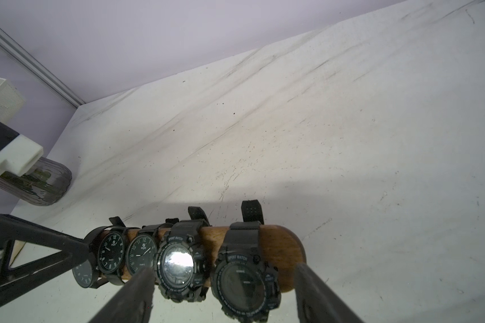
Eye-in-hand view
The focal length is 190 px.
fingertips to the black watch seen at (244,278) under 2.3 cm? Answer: no
